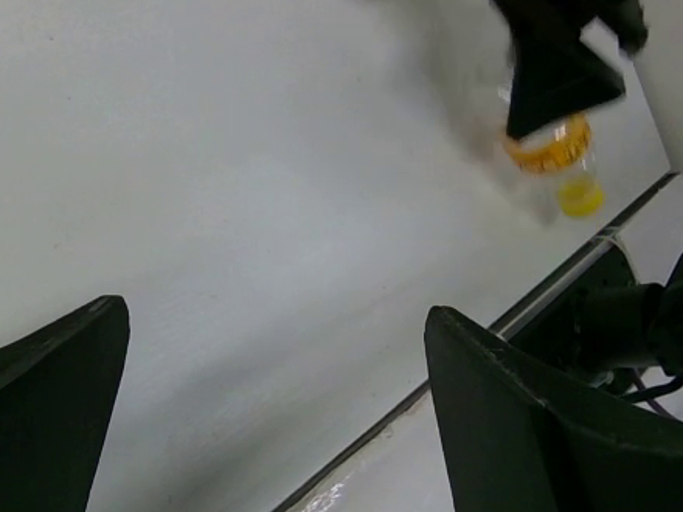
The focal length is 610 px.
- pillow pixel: Pillow not found
